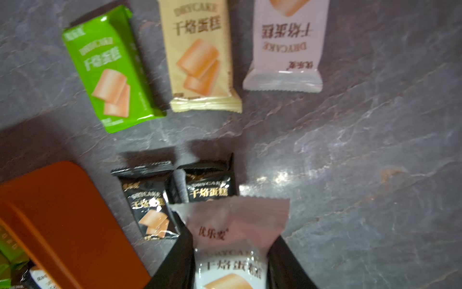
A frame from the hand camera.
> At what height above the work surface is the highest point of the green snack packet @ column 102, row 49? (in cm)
1.6 cm.
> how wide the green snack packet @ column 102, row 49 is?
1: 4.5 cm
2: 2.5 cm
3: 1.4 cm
1
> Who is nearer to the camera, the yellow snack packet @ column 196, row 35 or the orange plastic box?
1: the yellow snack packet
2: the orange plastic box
1
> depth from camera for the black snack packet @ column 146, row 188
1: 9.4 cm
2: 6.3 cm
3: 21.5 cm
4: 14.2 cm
4
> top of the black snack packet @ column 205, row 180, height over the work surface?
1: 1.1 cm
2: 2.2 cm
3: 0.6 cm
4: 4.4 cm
2
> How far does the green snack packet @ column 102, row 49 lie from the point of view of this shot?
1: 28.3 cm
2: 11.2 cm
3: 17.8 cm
2
